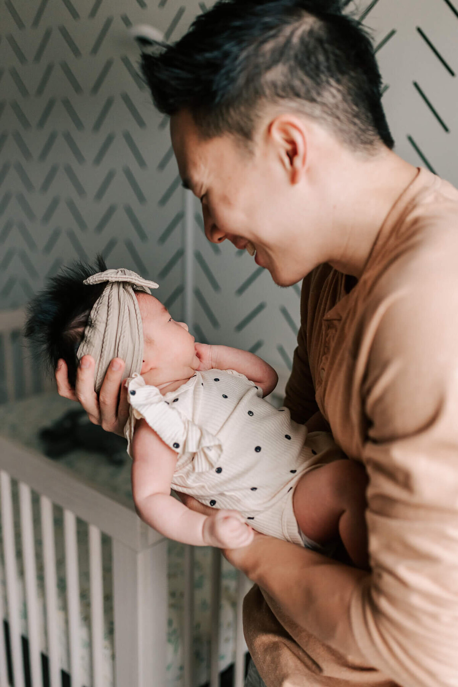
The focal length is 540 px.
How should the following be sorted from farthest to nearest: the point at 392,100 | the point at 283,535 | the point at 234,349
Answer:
1. the point at 392,100
2. the point at 234,349
3. the point at 283,535

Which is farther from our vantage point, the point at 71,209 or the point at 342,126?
the point at 71,209

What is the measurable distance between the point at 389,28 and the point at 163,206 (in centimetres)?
99

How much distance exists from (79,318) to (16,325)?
165 cm

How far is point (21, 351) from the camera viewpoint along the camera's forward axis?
102 inches

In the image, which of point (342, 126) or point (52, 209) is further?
point (52, 209)

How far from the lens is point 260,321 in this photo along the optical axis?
1.85 meters

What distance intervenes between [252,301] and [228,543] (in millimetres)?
1257

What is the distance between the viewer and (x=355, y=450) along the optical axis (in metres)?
0.61

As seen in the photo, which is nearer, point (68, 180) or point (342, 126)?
point (342, 126)

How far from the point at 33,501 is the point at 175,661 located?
2.46 feet

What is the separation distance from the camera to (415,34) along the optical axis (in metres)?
1.27

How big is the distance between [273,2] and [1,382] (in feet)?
8.36

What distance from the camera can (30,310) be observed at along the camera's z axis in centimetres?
87

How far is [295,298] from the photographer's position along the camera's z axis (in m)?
1.72

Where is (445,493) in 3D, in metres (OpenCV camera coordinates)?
(0.18, 0.13, 0.45)

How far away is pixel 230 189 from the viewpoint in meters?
0.57

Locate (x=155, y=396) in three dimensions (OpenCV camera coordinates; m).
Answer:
(-0.10, 0.07, 0.75)

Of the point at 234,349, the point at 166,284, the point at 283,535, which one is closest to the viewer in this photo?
the point at 283,535

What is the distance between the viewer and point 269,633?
73cm

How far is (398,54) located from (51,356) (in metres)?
1.09

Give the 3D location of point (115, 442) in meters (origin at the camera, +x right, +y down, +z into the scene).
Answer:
(-0.43, 0.37, 2.04)

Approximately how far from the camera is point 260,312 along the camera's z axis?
1841mm
